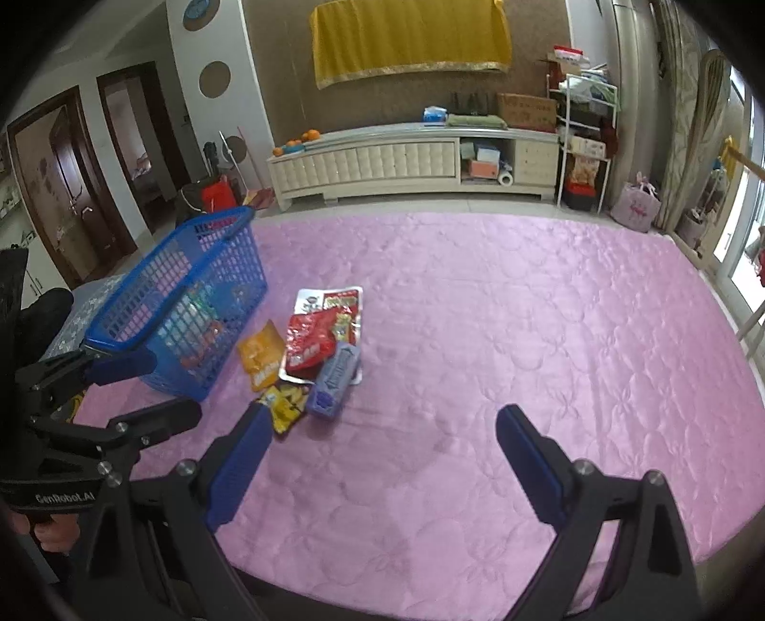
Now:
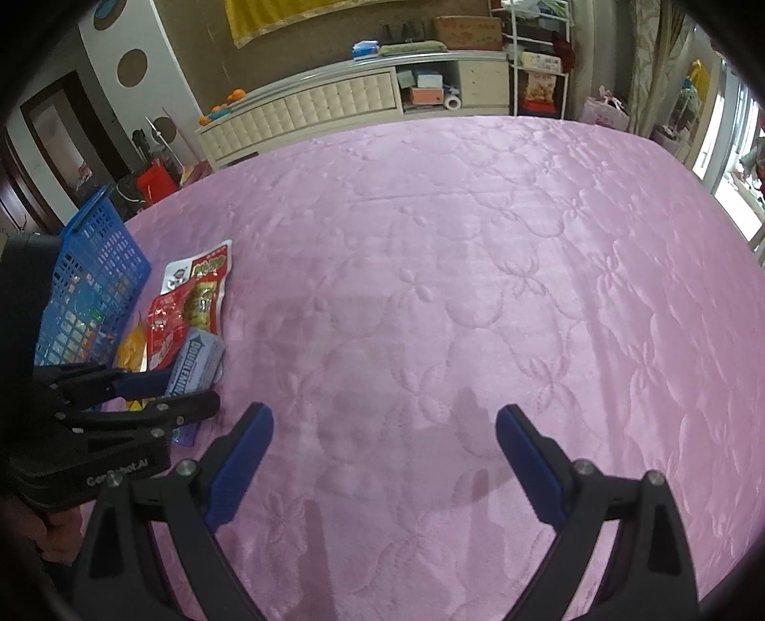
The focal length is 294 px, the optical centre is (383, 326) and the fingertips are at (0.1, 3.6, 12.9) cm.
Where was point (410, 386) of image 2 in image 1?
[490, 397]
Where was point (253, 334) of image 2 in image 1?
[387, 356]
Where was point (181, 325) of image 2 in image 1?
[327, 340]
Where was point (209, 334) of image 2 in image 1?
[356, 349]
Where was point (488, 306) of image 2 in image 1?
[535, 360]
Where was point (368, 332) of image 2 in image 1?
[467, 365]
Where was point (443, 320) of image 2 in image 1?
[509, 364]
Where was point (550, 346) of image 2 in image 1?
[567, 385]
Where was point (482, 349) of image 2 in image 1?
[530, 382]
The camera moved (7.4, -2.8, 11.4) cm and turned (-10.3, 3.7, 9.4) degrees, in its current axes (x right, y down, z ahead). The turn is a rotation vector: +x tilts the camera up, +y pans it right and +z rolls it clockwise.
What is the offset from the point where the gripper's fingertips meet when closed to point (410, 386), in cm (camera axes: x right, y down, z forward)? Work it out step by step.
Match in image 1: (490, 397)
Lens distortion: too large to triangulate
Estimated depth ≈ 15.5 cm
Right of the camera = (x - centre x) × depth / focal length = (410 - 383) × 15.5 / 294 = 1.4 cm
Down from the camera = (y - centre y) × depth / focal length = (386 - 326) × 15.5 / 294 = 3.2 cm
Offset = (right, down, depth) - fingertips = (1.4, 3.2, 15.5) - (0.1, 3.6, 12.9) = (1.3, -0.4, 2.6) cm
Is that point where the fingertips would close? no
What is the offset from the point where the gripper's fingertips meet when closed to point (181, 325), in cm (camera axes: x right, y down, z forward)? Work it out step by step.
Match in image 1: (327, 340)
Lens distortion: too large to triangulate
Estimated depth ≈ 18.4 cm
Right of the camera ≈ -15.3 cm
Down from the camera ≈ 0.0 cm
Offset = (right, down, depth) - fingertips = (-15.3, 0.0, 18.4) - (0.1, 3.6, 12.9) = (-15.4, -3.6, 5.5) cm
Is that point where the fingertips would close? no
